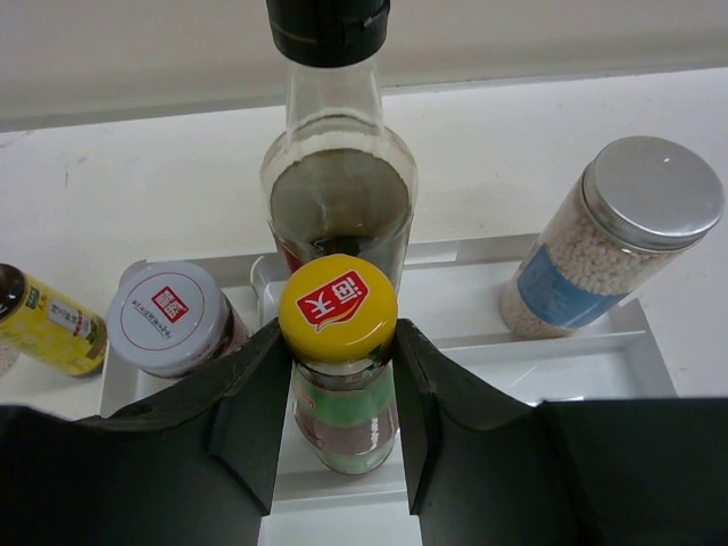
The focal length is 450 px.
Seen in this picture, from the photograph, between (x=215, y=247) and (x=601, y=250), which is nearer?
(x=601, y=250)

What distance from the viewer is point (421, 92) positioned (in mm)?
442

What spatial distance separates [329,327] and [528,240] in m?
0.252

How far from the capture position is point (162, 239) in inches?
14.58

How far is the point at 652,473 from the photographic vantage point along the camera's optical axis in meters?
0.030

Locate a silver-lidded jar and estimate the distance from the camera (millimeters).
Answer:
[620,246], 202 millimeters

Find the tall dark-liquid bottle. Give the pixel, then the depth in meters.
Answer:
(338,182), 0.162 meters

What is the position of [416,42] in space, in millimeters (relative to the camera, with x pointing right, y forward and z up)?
(60, 432, 232)

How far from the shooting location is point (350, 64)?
0.384 feet

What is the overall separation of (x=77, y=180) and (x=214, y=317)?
0.270 metres

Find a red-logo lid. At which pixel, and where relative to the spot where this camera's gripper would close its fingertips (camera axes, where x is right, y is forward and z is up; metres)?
[171, 319], offset (-0.092, 0.083, -0.004)

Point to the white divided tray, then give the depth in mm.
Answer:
[592,352], 315 mm

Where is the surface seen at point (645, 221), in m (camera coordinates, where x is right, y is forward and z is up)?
(0.126, 0.190, 0.025)

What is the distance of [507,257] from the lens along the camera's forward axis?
0.346 metres

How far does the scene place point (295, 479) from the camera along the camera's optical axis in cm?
28.0

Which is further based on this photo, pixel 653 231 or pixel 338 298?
pixel 653 231

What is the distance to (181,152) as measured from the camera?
0.413 metres

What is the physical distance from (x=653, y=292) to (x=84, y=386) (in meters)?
0.431

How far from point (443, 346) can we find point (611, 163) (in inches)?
6.50

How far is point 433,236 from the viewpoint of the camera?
0.367 metres

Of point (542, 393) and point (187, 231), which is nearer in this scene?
point (542, 393)

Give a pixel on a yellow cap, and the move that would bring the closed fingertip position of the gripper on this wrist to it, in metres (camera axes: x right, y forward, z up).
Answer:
(339, 307), offset (0.000, -0.026, 0.009)
